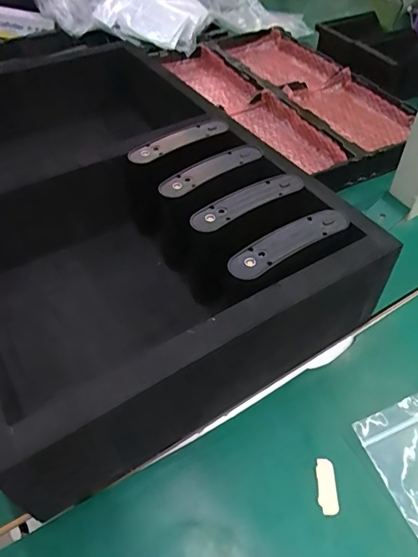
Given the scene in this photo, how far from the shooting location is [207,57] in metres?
0.85

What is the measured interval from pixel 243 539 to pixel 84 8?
86.6cm

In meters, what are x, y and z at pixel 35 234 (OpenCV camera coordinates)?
(-0.197, -0.049, 0.498)

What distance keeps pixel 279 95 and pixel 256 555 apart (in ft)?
2.10

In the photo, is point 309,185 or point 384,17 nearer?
point 309,185

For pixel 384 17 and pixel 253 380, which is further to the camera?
pixel 384 17

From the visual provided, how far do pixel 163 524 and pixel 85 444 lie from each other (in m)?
0.10

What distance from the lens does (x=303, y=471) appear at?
0.37 metres

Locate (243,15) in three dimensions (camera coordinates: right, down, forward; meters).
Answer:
(0.075, -0.570, 0.950)

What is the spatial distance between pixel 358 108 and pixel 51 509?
0.74m

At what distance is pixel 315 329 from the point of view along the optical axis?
0.40 metres

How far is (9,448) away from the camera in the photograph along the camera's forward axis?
26.6 cm

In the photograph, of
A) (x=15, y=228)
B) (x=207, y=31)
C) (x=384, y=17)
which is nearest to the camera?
(x=15, y=228)

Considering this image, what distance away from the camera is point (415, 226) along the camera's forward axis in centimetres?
56.3

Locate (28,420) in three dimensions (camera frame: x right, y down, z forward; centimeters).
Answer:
(-11.5, 9.0, 27.9)

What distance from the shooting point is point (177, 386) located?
315mm

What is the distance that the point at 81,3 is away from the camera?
792 millimetres

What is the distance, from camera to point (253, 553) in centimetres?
33.2

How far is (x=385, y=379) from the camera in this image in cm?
41.2

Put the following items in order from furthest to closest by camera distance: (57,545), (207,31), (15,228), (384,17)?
(384,17) → (207,31) → (15,228) → (57,545)

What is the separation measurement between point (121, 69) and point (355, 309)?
0.55 meters

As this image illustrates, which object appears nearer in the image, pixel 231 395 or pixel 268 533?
pixel 268 533

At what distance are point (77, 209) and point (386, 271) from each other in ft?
1.11
